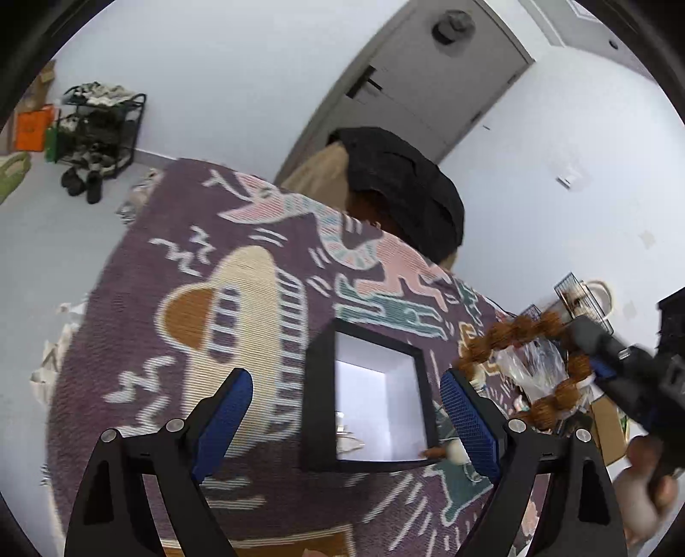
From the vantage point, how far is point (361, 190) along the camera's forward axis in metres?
0.56

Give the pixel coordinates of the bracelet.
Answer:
[527,330]

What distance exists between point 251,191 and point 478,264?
117.5 centimetres

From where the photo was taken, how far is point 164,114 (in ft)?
3.23

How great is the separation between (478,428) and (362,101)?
64.18 inches

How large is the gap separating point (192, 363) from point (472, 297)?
1.962 feet

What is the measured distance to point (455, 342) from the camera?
1.418ft

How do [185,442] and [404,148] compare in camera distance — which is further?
[404,148]

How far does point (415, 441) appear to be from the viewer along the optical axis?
20.2 centimetres

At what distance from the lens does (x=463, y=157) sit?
4.595ft

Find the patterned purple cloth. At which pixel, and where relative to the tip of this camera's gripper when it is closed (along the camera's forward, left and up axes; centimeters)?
(193, 257), offset (10.1, 15.2, 7.5)

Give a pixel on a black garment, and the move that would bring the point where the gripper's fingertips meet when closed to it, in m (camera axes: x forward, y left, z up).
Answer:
[403, 180], offset (0.478, -0.147, 0.332)

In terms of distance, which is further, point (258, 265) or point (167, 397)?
point (258, 265)

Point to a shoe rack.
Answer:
(99,129)

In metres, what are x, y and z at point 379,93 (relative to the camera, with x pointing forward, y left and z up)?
(1.170, -0.202, 1.174)

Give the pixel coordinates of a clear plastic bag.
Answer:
(535, 364)

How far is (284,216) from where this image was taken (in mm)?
360

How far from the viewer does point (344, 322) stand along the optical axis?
221mm

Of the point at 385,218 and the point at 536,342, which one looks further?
the point at 385,218

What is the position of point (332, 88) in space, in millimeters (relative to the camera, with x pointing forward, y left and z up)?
(1123, 69, 1160)

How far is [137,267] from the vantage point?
0.595 feet

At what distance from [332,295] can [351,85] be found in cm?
142.1
